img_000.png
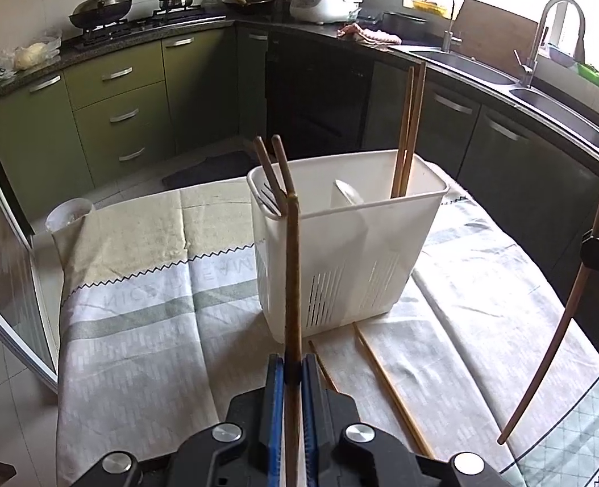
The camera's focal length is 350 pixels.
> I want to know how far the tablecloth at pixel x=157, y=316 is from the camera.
33.2 centimetres.
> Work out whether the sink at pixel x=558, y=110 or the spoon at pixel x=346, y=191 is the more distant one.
The sink.
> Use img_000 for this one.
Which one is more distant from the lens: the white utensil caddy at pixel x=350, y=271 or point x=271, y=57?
Point x=271, y=57.
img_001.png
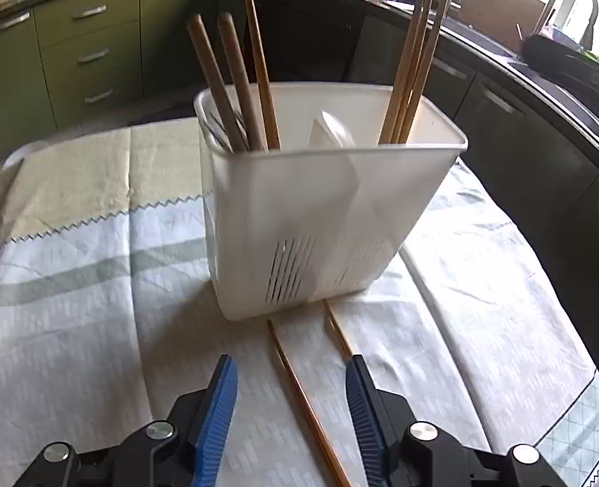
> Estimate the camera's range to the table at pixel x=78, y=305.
23.7 centimetres.
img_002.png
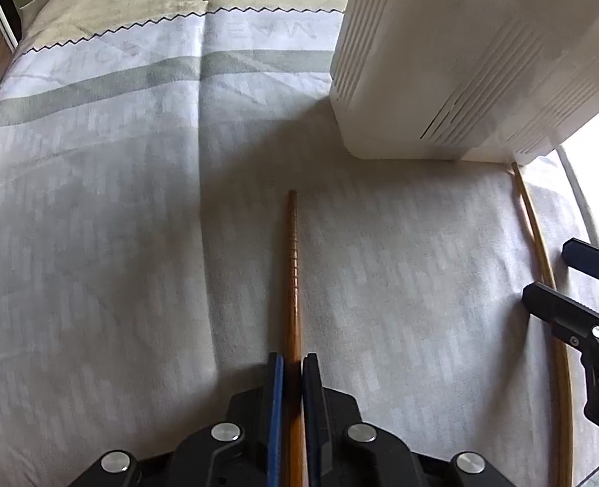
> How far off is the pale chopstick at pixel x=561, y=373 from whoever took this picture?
14.1 centimetres.
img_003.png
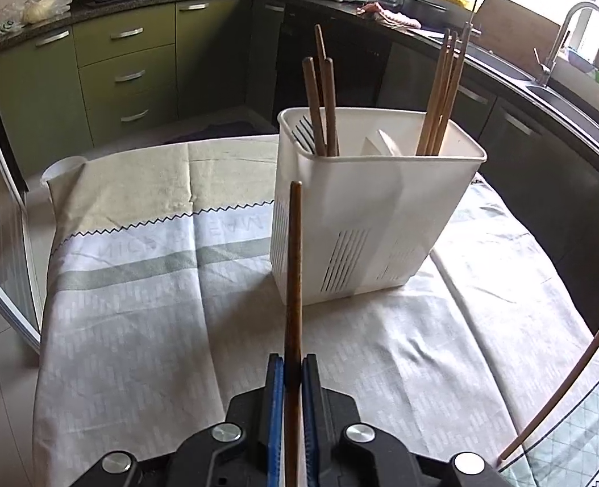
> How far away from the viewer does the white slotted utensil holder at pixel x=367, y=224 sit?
23.8 centimetres.
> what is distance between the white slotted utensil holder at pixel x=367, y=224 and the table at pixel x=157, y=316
18.7 centimetres.
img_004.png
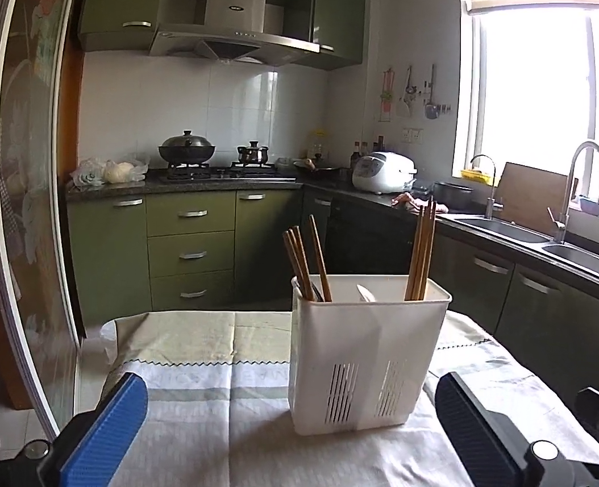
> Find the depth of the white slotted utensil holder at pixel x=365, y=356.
29.6 centimetres.
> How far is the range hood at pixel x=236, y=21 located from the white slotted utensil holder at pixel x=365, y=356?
205.7 centimetres.
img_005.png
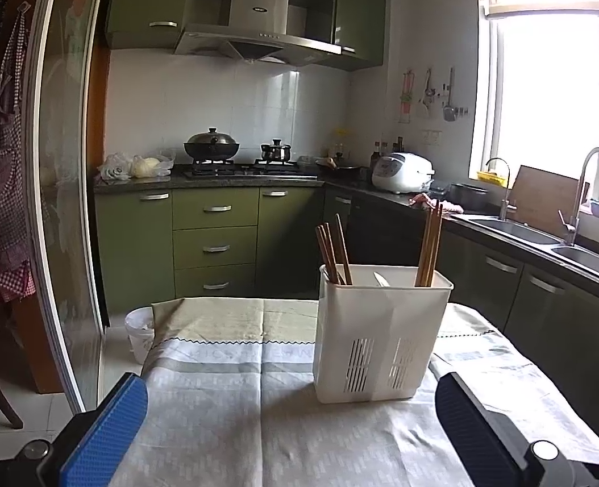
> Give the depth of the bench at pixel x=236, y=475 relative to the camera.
27.1 centimetres.
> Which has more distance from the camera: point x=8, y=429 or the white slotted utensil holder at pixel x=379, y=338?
Point x=8, y=429.
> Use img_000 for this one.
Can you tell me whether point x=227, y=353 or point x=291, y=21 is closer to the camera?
Point x=227, y=353.
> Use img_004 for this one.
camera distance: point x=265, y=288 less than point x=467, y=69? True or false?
False.
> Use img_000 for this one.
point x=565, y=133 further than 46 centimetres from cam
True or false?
True.
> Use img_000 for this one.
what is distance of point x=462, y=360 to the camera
31.5 centimetres.
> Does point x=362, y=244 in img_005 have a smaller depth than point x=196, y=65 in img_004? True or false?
True.
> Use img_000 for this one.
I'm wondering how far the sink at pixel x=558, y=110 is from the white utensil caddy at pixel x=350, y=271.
120.4 centimetres.
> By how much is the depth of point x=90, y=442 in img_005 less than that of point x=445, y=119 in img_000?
87.9 centimetres.
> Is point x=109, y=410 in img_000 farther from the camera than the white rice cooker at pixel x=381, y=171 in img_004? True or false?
False.
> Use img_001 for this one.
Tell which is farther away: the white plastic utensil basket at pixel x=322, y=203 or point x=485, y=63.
Point x=485, y=63.
